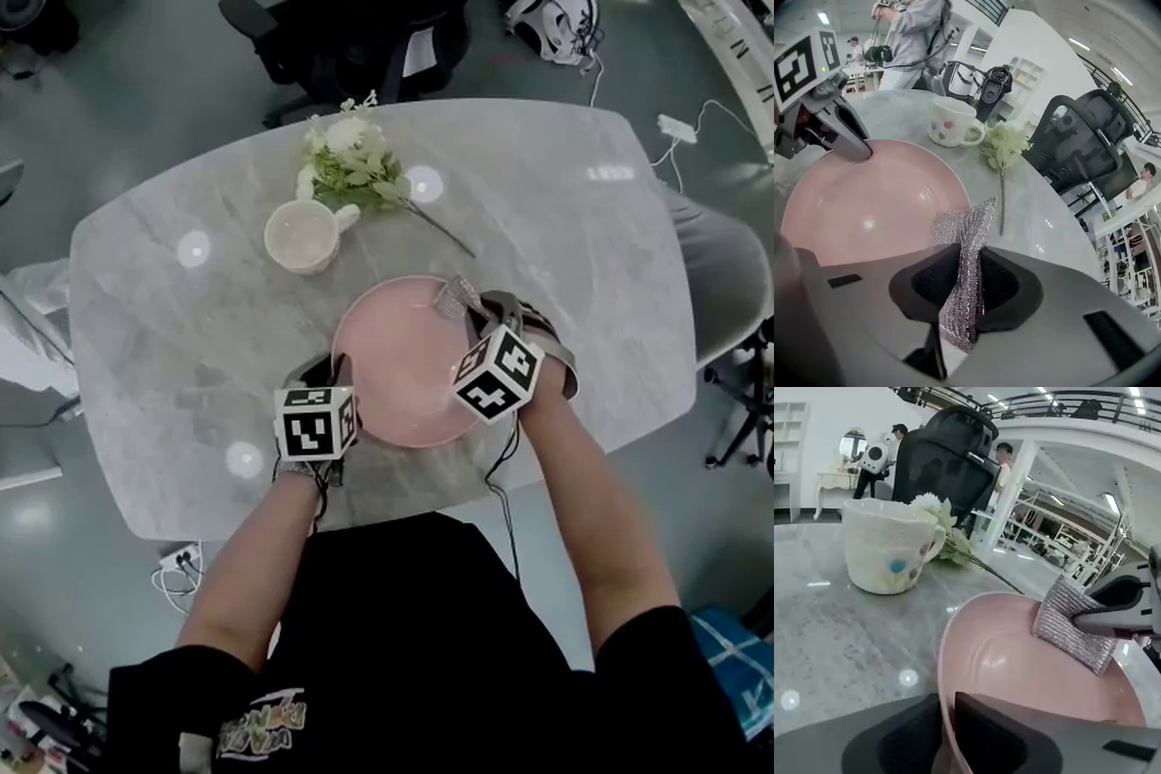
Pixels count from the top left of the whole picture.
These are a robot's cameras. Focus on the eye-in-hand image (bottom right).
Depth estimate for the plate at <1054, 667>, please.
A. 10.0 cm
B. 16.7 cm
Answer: B. 16.7 cm
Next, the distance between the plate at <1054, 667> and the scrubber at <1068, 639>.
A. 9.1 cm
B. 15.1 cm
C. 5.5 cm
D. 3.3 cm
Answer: C. 5.5 cm
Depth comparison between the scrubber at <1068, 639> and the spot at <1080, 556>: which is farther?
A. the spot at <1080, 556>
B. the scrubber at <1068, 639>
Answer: A. the spot at <1080, 556>
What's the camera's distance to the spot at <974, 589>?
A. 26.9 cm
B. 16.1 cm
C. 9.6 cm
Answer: A. 26.9 cm
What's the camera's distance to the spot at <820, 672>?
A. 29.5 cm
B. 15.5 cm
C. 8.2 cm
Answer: C. 8.2 cm
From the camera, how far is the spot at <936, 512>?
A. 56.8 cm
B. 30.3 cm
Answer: B. 30.3 cm
